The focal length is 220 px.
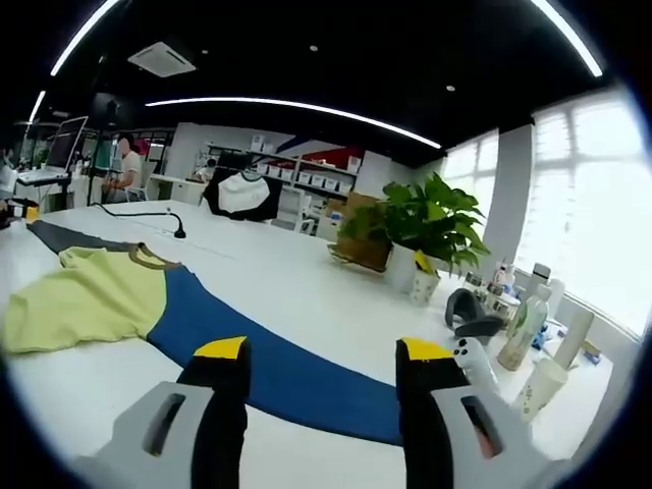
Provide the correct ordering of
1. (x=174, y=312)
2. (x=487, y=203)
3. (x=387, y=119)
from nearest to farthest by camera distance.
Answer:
1. (x=174, y=312)
2. (x=487, y=203)
3. (x=387, y=119)

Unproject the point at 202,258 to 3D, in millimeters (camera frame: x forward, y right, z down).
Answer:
(439, -280, 33)

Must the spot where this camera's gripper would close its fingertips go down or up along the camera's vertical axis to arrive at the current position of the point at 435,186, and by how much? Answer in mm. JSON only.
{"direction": "up", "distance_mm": 208}

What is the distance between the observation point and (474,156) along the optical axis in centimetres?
253.5

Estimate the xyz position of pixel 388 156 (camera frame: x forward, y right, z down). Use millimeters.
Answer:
(4854, 1605, -2171)

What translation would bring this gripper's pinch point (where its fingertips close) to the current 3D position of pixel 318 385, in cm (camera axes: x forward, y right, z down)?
(6.8, -1.7, 9.8)

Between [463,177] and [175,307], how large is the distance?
3.752m

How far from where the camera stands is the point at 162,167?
16.341 feet

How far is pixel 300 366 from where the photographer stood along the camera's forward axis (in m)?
0.221

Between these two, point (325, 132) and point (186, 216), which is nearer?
point (186, 216)

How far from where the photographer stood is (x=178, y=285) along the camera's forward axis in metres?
0.286

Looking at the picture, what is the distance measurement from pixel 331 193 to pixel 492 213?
358.4 cm

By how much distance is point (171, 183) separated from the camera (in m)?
2.890

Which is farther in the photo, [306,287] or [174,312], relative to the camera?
[306,287]

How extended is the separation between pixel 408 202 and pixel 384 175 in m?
4.793

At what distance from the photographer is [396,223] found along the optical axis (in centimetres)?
58.3

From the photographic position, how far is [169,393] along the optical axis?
0.047 metres

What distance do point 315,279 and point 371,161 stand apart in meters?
5.009

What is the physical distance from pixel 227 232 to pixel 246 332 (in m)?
0.557

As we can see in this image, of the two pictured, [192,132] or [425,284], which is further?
[192,132]

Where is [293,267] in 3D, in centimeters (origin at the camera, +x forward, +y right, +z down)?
(57.0, -8.0, 6.3)

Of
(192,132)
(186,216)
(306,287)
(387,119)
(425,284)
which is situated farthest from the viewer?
(192,132)

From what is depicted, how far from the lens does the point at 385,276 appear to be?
2.173 feet

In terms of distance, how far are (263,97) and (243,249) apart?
3.851m

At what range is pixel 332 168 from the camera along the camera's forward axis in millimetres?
4893

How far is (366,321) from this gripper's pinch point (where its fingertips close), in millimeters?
273

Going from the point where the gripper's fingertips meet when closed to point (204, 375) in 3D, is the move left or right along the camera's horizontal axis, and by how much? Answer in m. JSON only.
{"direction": "left", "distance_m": 0.060}
